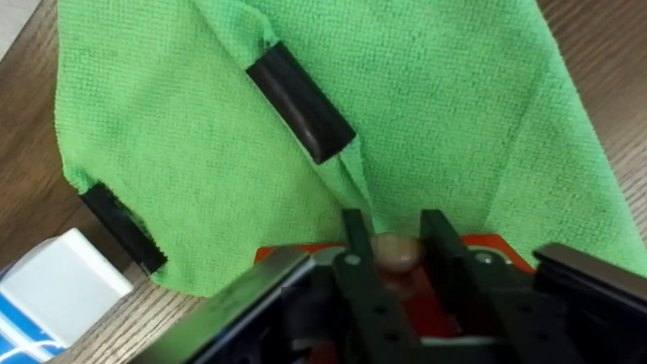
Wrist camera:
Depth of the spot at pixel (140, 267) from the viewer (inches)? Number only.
8.5
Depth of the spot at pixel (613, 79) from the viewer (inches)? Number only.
7.5
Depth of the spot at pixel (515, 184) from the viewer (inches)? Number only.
7.9
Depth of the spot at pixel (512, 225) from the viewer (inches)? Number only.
8.2
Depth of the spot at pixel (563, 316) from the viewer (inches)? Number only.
4.2
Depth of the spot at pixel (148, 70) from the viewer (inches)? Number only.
7.4
